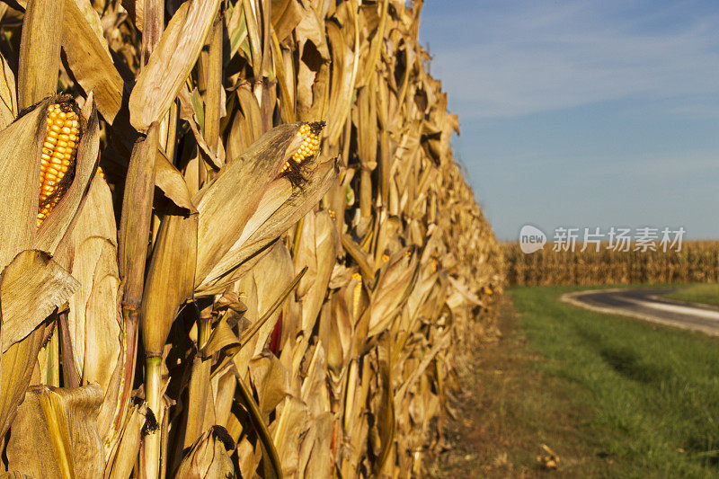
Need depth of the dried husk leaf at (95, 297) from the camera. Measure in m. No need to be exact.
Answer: 0.70 metres.
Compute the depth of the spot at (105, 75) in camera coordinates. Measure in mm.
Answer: 726 millimetres.
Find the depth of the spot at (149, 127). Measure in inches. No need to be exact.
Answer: 28 inches.
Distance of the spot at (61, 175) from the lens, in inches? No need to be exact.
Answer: 26 inches.
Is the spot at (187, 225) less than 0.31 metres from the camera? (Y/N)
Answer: N.
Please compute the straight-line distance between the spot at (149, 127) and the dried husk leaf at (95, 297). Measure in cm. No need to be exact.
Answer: 17 centimetres.
